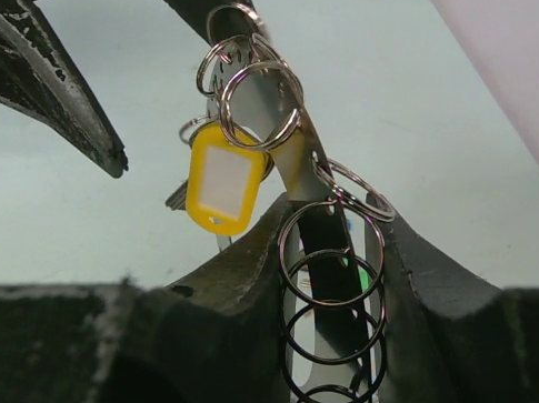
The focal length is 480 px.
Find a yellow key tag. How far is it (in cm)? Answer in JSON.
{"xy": [228, 168], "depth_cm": 14.4}
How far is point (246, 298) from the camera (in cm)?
6.9
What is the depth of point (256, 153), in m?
0.14
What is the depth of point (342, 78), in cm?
69.7
